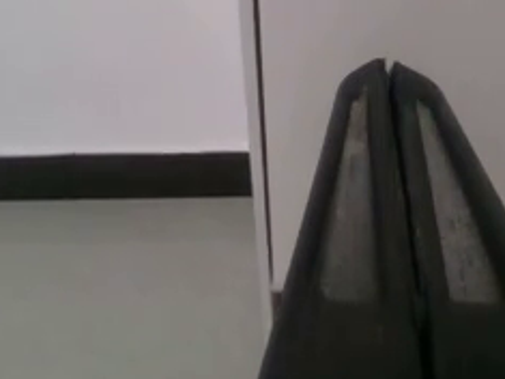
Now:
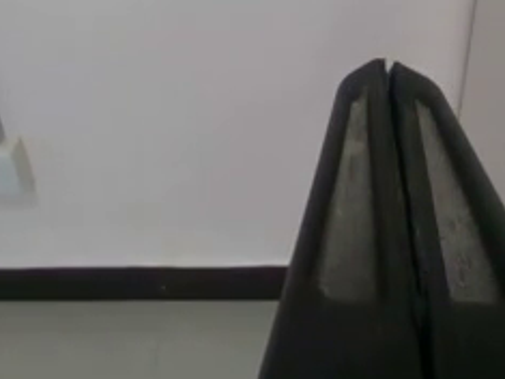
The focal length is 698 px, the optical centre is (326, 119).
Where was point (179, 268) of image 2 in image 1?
out of view
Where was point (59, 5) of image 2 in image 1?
out of view
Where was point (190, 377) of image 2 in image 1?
out of view
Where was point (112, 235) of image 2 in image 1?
out of view
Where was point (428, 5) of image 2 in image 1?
out of view
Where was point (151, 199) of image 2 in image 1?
out of view
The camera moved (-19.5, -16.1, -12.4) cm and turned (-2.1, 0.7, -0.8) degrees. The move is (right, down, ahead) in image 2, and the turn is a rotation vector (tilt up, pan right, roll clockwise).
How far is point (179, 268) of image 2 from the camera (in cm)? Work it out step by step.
Same point in image 1: out of view, so can't triangulate
Depth by eye ≈ 80.7 cm
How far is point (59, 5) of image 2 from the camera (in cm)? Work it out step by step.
Same point in image 1: out of view, so can't triangulate
Depth by eye ≈ 61.5 cm
